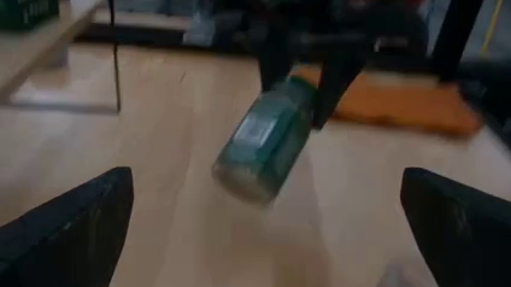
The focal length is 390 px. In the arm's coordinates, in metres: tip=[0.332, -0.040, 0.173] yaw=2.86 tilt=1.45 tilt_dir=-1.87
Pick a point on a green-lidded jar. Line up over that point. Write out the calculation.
Green-lidded jar: at (264, 145)
Spot straight below the gripper: below the picture
Gap right in the picture ≈ 0.021 m
Gap up in the picture ≈ 0.159 m
Picture right, in the arm's axes = (cos(yaw), sin(yaw)) = (cos(2.86), sin(2.86)) = (-0.961, 0.278)
Picture up, in the arm's axes = (-sin(yaw), cos(yaw)) = (-0.278, -0.961)
Move = gap right × picture right + gap up × picture up = 0.021 × (-0.961, 0.278) + 0.159 × (-0.278, -0.961) = (-0.064, -0.147) m
New position = tip + move = (0.332, -0.040) + (-0.064, -0.147) = (0.268, -0.187) m
Distance to move = √((-0.064)² + (-0.147)²) = 0.160 m
Lined up to begin with (within 0.02 m)? 0.160 ≥ 0.02, so no
